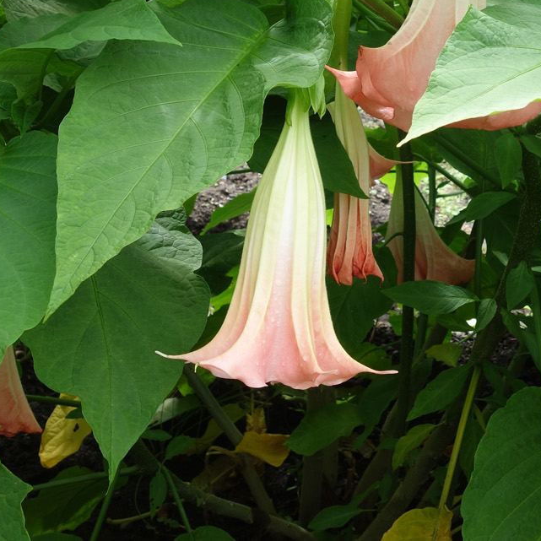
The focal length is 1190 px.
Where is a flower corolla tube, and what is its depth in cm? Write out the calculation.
Location: (284, 278)
Opposite edges: (274, 381), (297, 92)
Apparent span = √((297 − 274)² + (381 − 92)²) = 290 px
Actual span ≈ 15.2 cm
Distance from the camera = focal length × actual span ÷ apparent span = 1190 × 15.2 ÷ 290 = 62.4 cm
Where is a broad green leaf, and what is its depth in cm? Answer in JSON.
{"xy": [171, 118], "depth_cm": 61.1}
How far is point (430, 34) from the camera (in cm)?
67.2
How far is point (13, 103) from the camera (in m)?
0.680
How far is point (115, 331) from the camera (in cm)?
67.7
